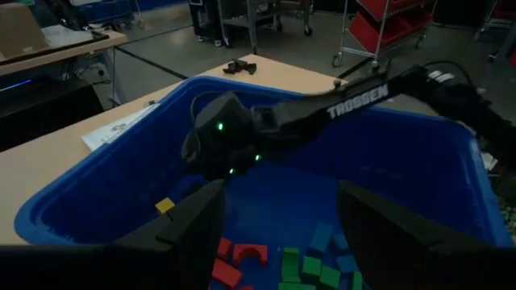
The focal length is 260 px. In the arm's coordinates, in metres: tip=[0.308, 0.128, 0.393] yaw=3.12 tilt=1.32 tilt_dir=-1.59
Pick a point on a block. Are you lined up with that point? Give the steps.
Block: pixel (246, 250)
Spot straight below the gripper: below the image
Gap right in the image ≈ -0.043 m
Gap up in the image ≈ 0.203 m
Image right, in the arm's axes = (cos(yaw), sin(yaw)) = (cos(3.12), sin(3.12)) = (-1.000, 0.022)
Image up, in the arm's axes = (-sin(yaw), cos(yaw)) = (-0.022, -1.000)
Move = gap right × image right + gap up × image up = -0.043 × (-1.000, 0.022) + 0.203 × (-0.022, -1.000) = (0.039, -0.204) m
Target = tip + move = (0.308, 0.128) + (0.039, -0.204) = (0.347, -0.076) m
Length of the move = √(0.039² + (-0.204)²) = 0.208 m
Lined up (within 0.02 m)? 0.208 ≥ 0.02, so no
